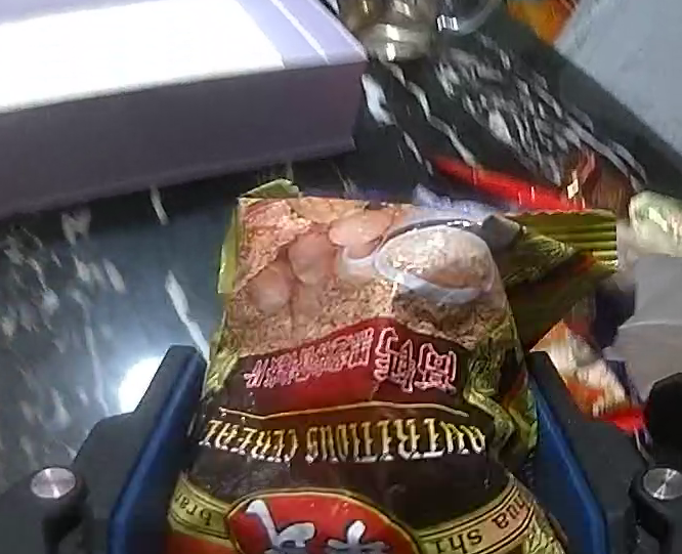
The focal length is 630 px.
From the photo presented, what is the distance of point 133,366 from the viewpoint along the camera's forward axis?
230 mm

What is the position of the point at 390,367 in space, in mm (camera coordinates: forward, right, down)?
(86, 7, 12)

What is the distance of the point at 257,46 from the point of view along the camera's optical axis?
0.399 metres

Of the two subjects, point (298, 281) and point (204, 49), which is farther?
point (204, 49)

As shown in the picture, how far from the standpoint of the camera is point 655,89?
0.617m

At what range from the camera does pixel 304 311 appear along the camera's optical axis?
0.314ft

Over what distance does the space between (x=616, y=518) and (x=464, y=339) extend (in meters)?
0.034

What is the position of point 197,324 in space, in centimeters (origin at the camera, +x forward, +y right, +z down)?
(24.8, -5.7, 2.0)

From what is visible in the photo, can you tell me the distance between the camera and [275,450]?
0.279 ft

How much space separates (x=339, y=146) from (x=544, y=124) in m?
0.152

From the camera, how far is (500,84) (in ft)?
1.399

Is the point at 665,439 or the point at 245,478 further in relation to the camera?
the point at 665,439

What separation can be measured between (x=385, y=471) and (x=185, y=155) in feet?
0.809

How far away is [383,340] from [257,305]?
0.023 metres

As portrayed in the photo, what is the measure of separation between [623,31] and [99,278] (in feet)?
2.121

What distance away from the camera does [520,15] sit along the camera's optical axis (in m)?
1.498

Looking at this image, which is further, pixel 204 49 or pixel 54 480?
pixel 204 49

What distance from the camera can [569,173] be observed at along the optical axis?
1.168ft

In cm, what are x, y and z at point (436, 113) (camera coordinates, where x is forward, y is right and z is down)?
(38.3, 6.0, -10.2)

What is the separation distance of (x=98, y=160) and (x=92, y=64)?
0.125 metres

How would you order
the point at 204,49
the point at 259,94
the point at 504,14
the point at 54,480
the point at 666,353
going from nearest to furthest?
the point at 54,480 → the point at 666,353 → the point at 259,94 → the point at 204,49 → the point at 504,14

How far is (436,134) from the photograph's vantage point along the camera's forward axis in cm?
36.7

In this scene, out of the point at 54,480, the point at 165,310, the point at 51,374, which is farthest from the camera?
the point at 165,310
